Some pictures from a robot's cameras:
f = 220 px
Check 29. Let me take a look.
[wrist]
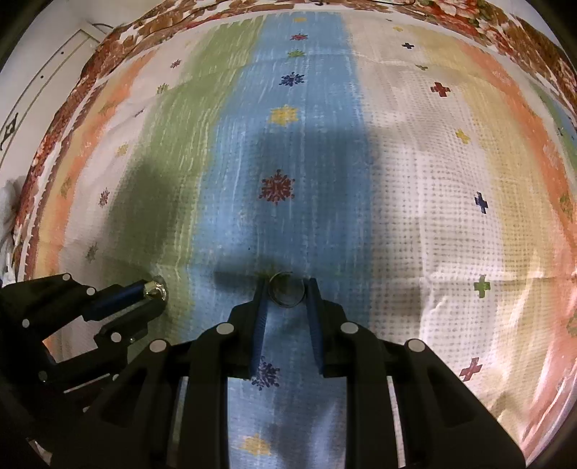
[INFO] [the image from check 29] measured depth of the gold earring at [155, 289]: 13.3 cm
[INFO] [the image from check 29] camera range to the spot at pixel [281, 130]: 15.1 cm
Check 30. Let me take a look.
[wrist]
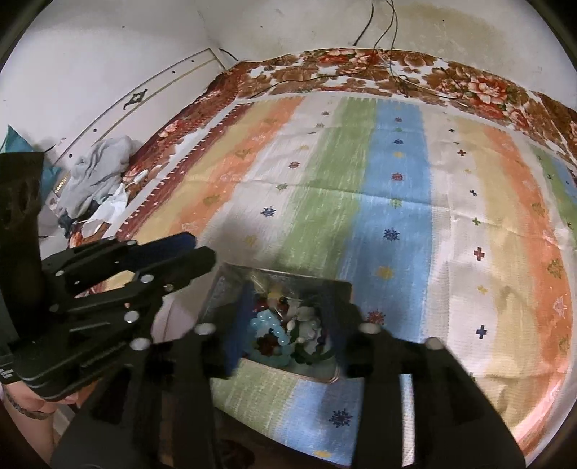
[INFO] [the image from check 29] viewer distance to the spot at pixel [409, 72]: 15.5 cm
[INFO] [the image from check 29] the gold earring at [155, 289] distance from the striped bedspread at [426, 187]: 19.6 cm
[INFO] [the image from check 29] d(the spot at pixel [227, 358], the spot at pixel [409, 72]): 26.9 cm
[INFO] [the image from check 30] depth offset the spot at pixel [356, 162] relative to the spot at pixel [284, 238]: 5.8 cm
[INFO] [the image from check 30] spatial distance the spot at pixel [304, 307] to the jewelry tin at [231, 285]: 8.9 cm
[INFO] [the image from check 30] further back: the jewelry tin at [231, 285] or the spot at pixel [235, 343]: the jewelry tin at [231, 285]
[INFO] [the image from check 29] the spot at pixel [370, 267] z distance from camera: 11.7 cm
